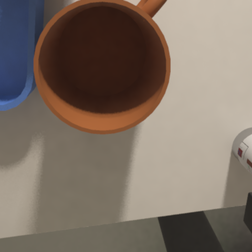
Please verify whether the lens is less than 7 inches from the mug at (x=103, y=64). no
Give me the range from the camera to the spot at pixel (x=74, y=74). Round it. From where the picture was taken, the spot at pixel (x=74, y=74) is about 12 inches away.
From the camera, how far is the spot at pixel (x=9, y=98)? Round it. The image puts the spot at pixel (x=9, y=98) at a depth of 11 inches.
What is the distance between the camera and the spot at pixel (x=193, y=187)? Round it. From the viewpoint of this photo, the spot at pixel (x=193, y=187) is 14 inches away.
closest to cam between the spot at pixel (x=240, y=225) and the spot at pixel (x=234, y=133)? In the comparison between the spot at pixel (x=240, y=225) and the spot at pixel (x=234, y=133), the closer to the camera is the spot at pixel (x=234, y=133).
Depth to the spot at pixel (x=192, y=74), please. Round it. The z-distance from the camera to the spot at pixel (x=192, y=74) is 12 inches.
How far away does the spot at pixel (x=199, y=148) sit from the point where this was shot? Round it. The camera sees the spot at pixel (x=199, y=148) at a depth of 13 inches.
